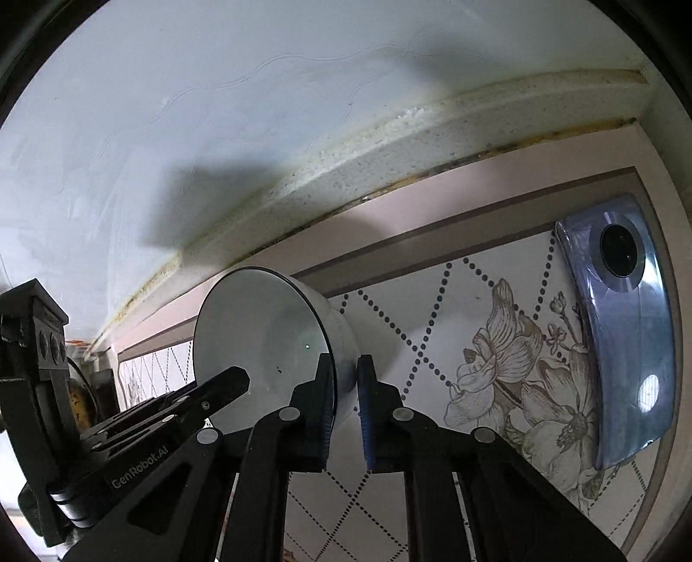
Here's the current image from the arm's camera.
Is the gap between the camera and the surface at (522,303) smaller than 20 cm? True or false?
=> True
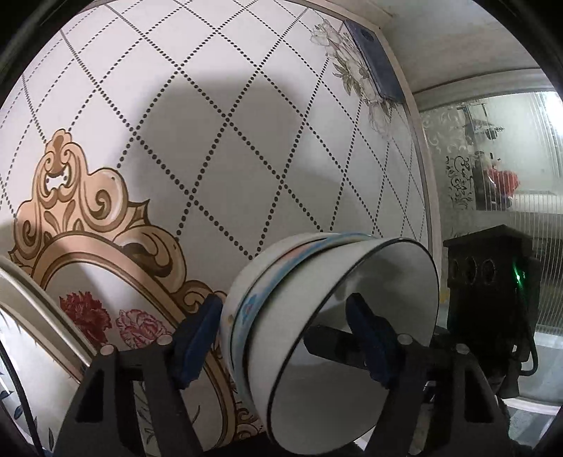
Is the gap between the camera and the surface at (333,104) smaller than 10 cm? True or false?
=> False
